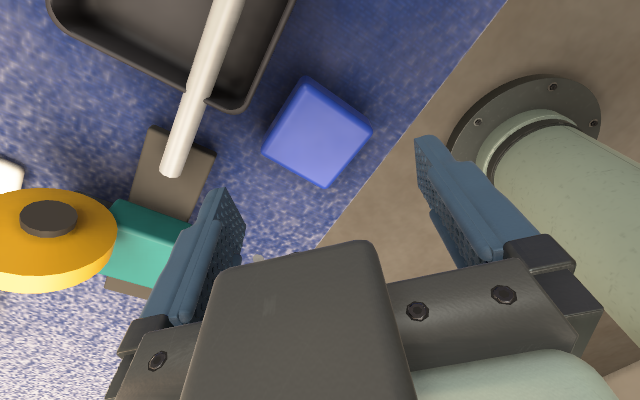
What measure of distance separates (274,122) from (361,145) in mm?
52

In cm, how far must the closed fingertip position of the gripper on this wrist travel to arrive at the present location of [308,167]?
3.0

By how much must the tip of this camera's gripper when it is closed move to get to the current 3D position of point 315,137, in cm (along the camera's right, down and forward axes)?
(-0.4, -2.8, 1.5)

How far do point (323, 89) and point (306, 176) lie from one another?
2.03 inches

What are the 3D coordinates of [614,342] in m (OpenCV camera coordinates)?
(1.802, 0.872, 1.870)

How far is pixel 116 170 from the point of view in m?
0.204

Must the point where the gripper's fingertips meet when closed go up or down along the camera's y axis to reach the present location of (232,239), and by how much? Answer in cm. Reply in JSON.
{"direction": "down", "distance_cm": 2.7}

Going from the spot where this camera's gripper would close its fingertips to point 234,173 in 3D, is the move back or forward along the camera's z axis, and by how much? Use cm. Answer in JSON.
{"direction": "forward", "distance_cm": 5.2}

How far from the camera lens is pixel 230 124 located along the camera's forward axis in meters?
0.189

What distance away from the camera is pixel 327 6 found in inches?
6.13

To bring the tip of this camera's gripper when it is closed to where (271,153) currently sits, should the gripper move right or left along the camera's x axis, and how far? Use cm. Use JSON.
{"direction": "left", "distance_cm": 3.0}

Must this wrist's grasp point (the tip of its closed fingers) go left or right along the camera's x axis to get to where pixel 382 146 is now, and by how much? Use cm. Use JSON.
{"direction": "right", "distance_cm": 4.0}

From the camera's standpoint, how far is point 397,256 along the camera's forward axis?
52.59 inches

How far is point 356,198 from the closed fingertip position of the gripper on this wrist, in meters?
0.994

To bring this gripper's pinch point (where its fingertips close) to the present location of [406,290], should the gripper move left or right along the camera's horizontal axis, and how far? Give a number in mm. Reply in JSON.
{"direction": "right", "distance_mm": 18}

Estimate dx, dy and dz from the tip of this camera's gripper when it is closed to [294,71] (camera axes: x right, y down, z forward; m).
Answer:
(-0.016, -0.065, 0.015)

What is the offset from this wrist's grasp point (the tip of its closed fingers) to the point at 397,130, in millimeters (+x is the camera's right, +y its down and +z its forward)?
(48, -37, 39)

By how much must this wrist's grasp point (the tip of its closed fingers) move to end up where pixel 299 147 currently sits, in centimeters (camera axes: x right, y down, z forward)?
(-1.3, -2.3, 1.8)

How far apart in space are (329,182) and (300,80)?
62 millimetres

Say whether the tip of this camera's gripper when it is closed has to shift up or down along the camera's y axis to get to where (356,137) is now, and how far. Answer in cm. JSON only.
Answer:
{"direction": "up", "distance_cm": 2.8}
